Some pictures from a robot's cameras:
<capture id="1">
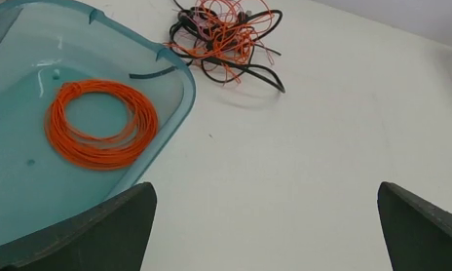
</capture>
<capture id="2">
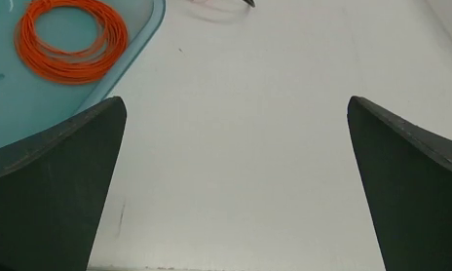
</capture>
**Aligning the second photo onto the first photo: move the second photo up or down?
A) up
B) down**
B) down

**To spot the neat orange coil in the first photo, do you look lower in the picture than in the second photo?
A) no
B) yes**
B) yes

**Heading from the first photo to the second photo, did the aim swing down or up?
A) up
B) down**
B) down

